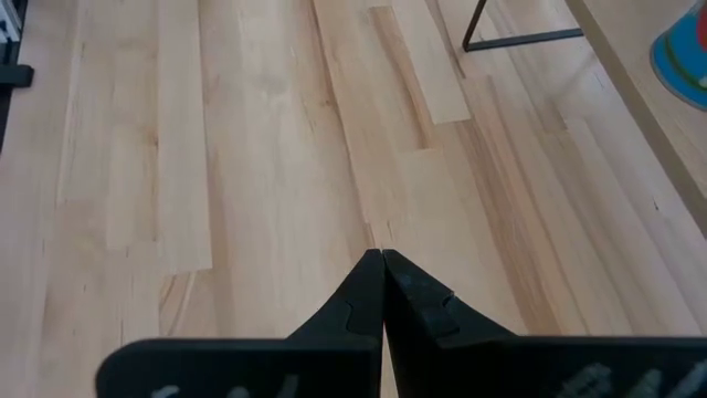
Q1. How far away does pixel (330, 198) sit from the point where this was shot? (in cm) Reply in plain English.
A1. It's about 33.7 cm away.

Q2. How far away does pixel (477, 266) sit from the point where this was shot? (in cm) Reply in plain English.
A2. It's about 31.6 cm away.

Q3. How far away does pixel (570, 330) sit from the point where this was shot? (in cm) Reply in plain English.
A3. It's about 29.8 cm away.

